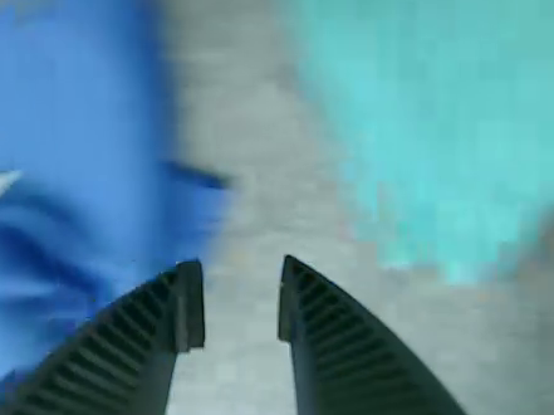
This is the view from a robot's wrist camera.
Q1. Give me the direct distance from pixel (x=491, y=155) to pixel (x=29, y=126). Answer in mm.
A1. about 167 millimeters

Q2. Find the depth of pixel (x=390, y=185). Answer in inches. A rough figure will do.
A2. about 9 inches

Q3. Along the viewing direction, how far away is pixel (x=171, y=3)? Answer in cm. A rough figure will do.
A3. about 20 centimeters

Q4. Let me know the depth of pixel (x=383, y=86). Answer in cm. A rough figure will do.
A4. about 21 centimeters

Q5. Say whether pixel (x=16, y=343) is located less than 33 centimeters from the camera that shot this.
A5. yes

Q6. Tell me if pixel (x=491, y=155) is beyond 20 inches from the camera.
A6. no

